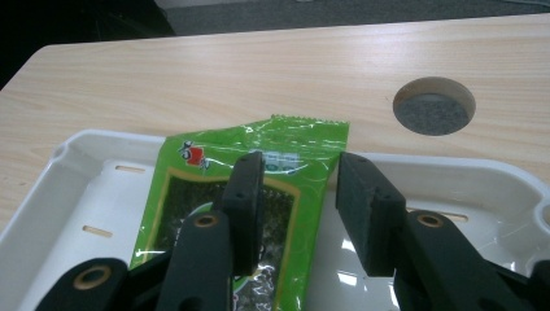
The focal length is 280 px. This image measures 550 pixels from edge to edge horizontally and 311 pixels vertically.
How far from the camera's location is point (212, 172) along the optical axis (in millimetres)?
162

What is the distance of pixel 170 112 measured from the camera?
0.27 meters

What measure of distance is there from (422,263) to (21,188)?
36.2 cm

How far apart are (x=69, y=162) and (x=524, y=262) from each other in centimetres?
30.3

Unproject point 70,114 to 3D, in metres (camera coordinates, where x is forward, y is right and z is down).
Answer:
(0.318, -0.231, -0.046)

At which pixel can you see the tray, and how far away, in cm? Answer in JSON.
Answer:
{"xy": [79, 195], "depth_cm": 24.0}

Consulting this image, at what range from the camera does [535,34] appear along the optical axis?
197 millimetres

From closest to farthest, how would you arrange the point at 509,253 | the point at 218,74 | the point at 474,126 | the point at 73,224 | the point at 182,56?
the point at 509,253 < the point at 474,126 < the point at 73,224 < the point at 218,74 < the point at 182,56

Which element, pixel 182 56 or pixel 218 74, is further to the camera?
pixel 182 56

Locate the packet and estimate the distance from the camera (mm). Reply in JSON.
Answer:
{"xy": [298, 138], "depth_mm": 154}

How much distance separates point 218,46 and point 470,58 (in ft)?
0.74

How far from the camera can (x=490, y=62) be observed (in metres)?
0.20

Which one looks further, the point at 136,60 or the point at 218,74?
the point at 136,60

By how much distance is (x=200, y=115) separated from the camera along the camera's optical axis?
10.01 inches

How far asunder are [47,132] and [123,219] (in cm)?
18.2

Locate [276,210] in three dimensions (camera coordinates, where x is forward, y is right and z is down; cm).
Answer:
(14.5, 0.1, 2.8)

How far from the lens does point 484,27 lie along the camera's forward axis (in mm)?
212

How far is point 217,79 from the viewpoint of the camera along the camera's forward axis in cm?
27.2

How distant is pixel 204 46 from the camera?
305 millimetres
